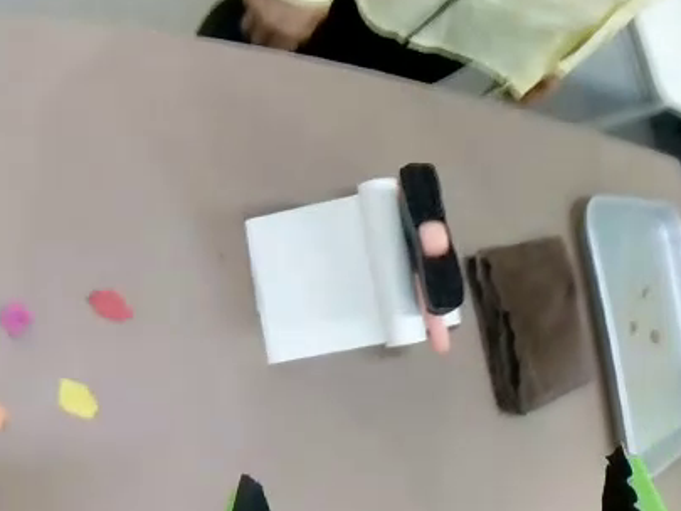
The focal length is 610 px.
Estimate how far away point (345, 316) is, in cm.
39.9
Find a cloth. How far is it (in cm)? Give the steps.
Location: (537, 347)
Endpoints: (514, 246), (549, 402)
Size in pixels = √((549 - 514)² + (402 - 246)²) = 160 px
Physical size ≈ 16.4 cm
Depth = focal length × physical size / size in pixels = 610 × 16.4 / 160 = 62.5 cm
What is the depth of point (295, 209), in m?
0.405
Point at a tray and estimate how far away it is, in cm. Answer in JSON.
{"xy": [644, 288], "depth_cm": 81.9}
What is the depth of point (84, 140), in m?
0.333
